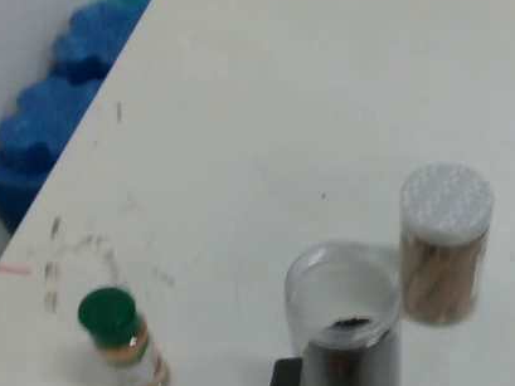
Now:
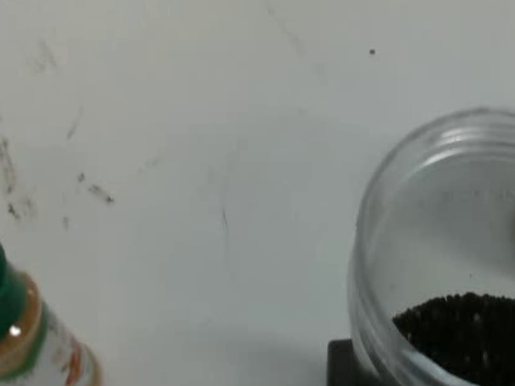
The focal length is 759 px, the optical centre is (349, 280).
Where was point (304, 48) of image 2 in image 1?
[283, 194]
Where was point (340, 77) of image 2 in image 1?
[304, 210]
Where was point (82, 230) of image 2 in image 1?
[156, 299]
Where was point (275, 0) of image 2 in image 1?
[267, 166]
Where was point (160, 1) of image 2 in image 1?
[199, 168]
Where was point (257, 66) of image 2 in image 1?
[256, 205]
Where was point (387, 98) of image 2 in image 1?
[331, 222]
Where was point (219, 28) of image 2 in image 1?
[234, 183]
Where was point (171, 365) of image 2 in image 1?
[207, 369]
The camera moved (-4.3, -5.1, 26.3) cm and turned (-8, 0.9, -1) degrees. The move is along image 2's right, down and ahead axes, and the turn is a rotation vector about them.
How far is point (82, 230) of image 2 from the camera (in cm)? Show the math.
Match in image 1: (156, 299)
Lens distortion: small
Without the rotation = (156, 299) rotated by (8, -0.9, 1) degrees = (143, 189)
Disparity in x = 143 - 82 = 61 px
Pixels from centre = 143 - 349 = -206 px
Depth = (focal length × move right - pixels from centre × move ahead) / disparity = (759 × (-4.3) - (-206) × 26.3) / 61 = (-3263.7 - (-5417.8)) / 61 = 2154.1 / 61 = 35.3 cm
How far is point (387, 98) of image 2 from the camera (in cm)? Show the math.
Match in image 1: (331, 222)
Lens distortion: small
Without the rotation = (331, 222) rotated by (8, -0.9, 1) degrees = (321, 113)
Disparity in x = 321 - 387 = -66 px
Pixels from centre = 321 - 349 = -28 px
Depth = (focal length × move right - pixels from centre × move ahead) / disparity = (759 × (-4.3) - (-28) × 26.3) / (-66) = (-3263.7 - (-736.4)) / (-66) = -2527.3 / (-66) = 38.3 cm
